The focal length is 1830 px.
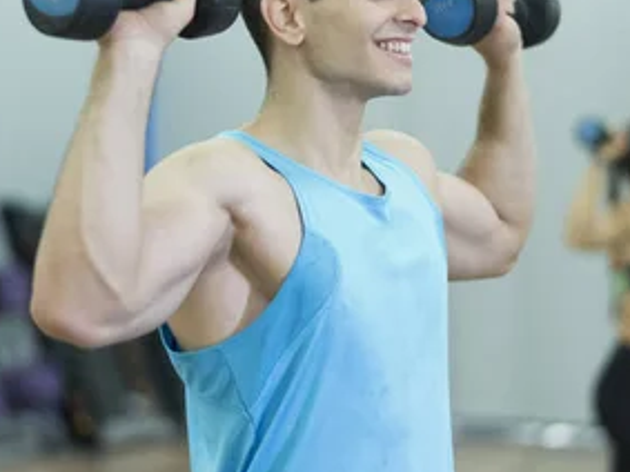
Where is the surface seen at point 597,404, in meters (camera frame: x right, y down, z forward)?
(0.69, 0.41, 4.50)

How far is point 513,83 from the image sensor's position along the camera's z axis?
2233mm

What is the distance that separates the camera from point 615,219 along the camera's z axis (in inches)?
187

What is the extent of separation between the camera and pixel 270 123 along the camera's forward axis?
6.43 ft

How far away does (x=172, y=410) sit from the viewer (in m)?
8.78

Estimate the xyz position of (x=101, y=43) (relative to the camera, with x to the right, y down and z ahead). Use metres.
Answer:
(-0.19, -0.17, 1.61)

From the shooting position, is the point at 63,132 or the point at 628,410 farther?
the point at 63,132

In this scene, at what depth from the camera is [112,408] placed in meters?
8.39

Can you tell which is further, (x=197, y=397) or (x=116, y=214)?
(x=197, y=397)

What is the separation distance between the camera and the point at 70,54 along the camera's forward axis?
912 cm

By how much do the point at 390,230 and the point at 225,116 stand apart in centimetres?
715

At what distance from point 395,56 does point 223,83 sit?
7.32 meters

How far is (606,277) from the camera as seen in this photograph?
8.48 metres

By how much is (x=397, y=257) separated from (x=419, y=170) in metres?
0.26

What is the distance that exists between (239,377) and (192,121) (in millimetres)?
7552

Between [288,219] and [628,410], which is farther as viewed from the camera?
[628,410]

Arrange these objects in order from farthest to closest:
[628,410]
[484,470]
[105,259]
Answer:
[484,470]
[628,410]
[105,259]

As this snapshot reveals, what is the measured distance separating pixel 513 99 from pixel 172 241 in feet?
2.24

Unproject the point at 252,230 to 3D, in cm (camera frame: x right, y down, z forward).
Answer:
(-6, -1, 181)

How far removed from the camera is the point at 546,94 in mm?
8495

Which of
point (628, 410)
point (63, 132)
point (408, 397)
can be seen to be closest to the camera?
point (408, 397)

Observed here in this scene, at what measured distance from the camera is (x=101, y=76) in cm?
161

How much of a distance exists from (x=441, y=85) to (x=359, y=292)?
6935 mm
